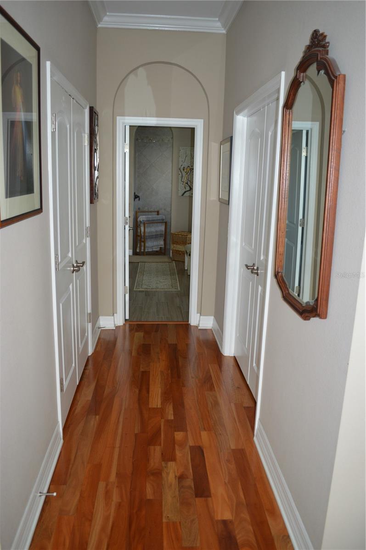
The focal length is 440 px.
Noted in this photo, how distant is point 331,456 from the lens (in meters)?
1.64

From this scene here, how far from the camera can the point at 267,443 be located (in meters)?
2.49

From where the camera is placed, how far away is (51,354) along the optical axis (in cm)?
248

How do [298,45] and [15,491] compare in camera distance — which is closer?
[15,491]

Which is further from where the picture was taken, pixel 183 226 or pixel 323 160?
pixel 183 226

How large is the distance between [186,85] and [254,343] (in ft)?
8.66

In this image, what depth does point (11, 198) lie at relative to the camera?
5.49 ft

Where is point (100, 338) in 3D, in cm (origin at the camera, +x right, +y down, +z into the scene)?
(-82, 63, 435)

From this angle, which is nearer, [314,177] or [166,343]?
[314,177]

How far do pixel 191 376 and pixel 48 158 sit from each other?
6.84 feet

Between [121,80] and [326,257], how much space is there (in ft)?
10.9

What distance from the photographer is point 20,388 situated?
1854 mm

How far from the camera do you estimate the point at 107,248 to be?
4.51 m

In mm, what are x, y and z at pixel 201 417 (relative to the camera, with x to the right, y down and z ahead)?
(128, 976, 2975)

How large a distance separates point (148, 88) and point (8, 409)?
352cm

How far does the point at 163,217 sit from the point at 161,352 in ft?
16.1

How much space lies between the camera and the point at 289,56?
7.40ft

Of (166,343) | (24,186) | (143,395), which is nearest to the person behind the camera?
(24,186)

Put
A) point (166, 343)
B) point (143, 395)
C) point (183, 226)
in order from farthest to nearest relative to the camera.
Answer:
point (183, 226)
point (166, 343)
point (143, 395)

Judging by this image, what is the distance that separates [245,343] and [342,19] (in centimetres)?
246

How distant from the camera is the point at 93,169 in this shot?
3.85 metres

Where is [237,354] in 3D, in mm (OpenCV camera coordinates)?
(482, 699, 3850)

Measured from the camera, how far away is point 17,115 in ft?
5.69
